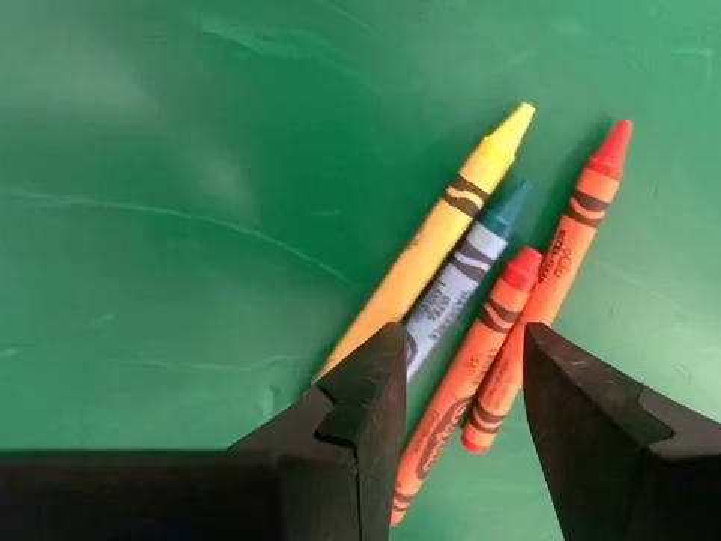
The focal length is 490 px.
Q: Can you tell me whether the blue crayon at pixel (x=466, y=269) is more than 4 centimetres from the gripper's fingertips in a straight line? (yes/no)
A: no
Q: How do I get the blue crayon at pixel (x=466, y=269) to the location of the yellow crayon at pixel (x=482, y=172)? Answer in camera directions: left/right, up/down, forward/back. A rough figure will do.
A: 0 centimetres right / 2 centimetres up / 1 centimetre back
